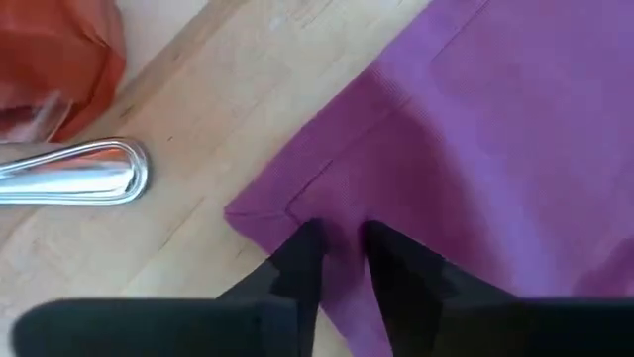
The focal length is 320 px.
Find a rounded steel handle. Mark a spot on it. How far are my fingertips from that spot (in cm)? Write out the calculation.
Where the fingertips would meet: pixel (349, 237), depth ≈ 11.0 cm
Rounded steel handle: pixel (84, 174), depth ≈ 8.6 cm
Forward = object depth - fingertip depth = 8.6 - 11.0 = -2.4 cm
Right of the fingertips ≈ -7.4 cm
Down from the fingertips ≈ -2.1 cm
Straight-line distance = √(forward² + right² + down²) = √((-2.4)² + (-7.4)² + (-2.1)²) = 8.1 cm
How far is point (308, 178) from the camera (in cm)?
9.8
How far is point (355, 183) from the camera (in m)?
0.102
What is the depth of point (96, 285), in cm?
8.9
